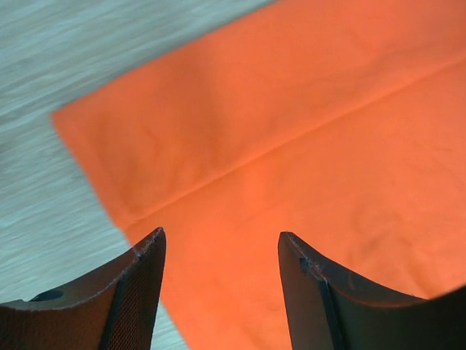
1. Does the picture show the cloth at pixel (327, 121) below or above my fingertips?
The cloth at pixel (327, 121) appears above the fingertips in the picture.
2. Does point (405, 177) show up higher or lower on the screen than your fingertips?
In the image, point (405, 177) appears higher than the fingertips.
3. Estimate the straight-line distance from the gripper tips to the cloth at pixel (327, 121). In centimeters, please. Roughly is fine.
The cloth at pixel (327, 121) is located 15 centimetres from the end effector's fingertips.
